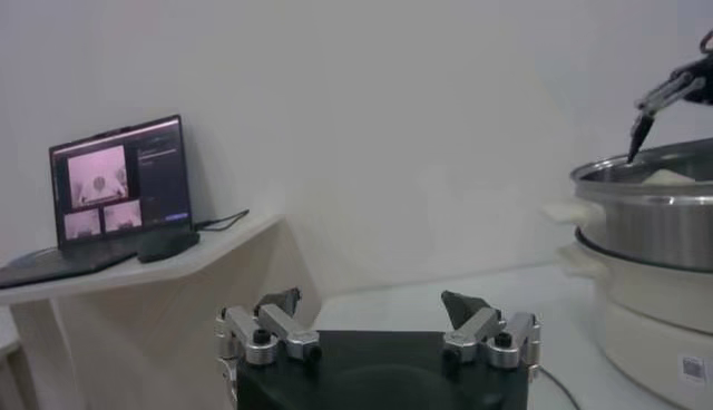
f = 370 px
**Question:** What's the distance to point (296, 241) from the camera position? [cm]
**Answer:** 82.5 cm

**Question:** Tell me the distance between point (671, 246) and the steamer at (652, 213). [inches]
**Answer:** 1.3 in

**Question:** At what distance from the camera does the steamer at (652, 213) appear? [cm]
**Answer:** 32.4 cm

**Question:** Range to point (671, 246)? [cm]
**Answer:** 31.7 cm

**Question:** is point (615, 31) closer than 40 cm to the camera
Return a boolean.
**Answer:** False

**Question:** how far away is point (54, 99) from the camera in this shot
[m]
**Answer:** 0.875 m

